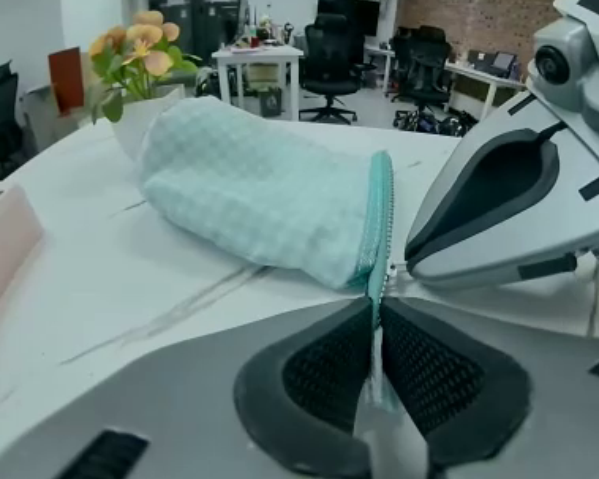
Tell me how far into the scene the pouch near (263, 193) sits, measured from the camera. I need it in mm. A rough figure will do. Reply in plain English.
Looking through the camera, the pouch near (263, 193) is about 158mm away.
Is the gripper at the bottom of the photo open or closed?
Closed, or nearly so
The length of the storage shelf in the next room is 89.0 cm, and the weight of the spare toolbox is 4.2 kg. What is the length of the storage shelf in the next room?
The storage shelf in the next room is 89.0 cm long.
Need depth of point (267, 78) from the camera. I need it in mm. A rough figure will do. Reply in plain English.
The distance between the lens and point (267, 78) is 2721mm.
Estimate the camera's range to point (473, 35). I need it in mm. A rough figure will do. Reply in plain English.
The estimated depth of point (473, 35) from the camera is 1659mm.
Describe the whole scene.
A pale teal fabric pouch with a zipper lies on a white marbled table, with gripper fingers pinching one end of its zipper edge and a second gripper beside it on the right. A pot of orange flowers stands behind the pouch. In the background is an office with black chairs, white desks and a brick wall.
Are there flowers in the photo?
Yes, there are
